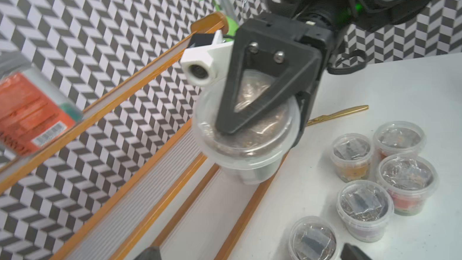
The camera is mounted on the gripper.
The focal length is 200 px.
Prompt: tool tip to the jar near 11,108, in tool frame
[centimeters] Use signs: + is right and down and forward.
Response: -24, -2, 14

